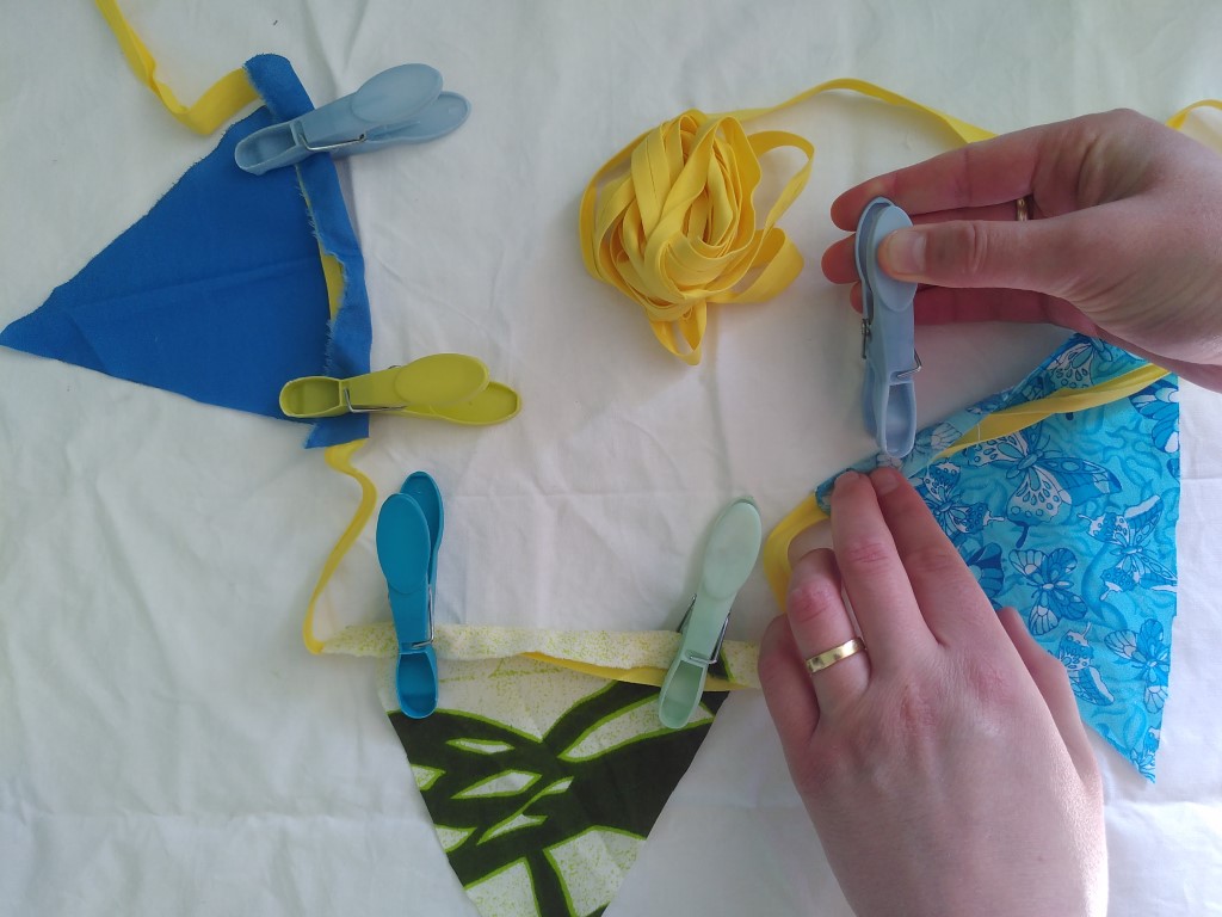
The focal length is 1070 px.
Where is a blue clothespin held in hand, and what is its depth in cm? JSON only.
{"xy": [886, 334], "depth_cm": 33.1}
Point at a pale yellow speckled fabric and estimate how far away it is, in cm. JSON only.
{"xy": [544, 644], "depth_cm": 36.2}
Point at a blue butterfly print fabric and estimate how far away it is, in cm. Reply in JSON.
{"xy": [1072, 529], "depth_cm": 35.0}
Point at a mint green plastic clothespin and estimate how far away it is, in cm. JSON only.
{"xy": [711, 608], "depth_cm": 34.9}
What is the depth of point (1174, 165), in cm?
30.7
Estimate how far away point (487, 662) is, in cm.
37.2
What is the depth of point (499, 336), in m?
0.378
